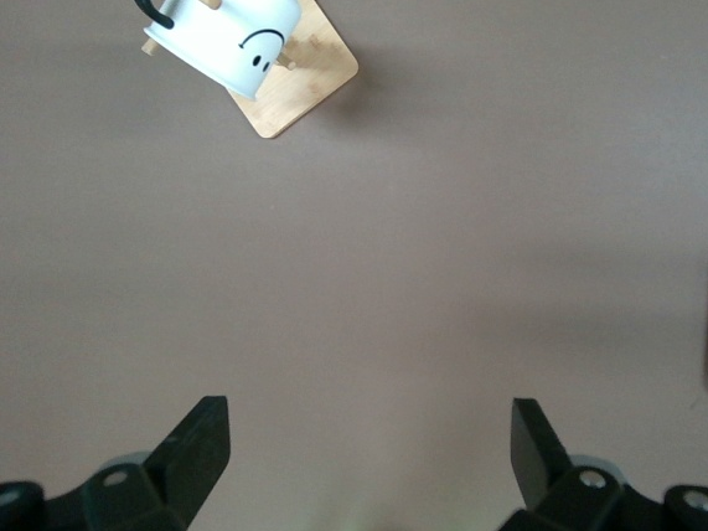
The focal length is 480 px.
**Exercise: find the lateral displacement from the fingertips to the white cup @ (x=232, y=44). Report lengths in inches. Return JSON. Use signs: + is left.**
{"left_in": 4.5}

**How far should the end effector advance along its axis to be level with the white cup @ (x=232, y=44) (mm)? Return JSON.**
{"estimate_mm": 207}

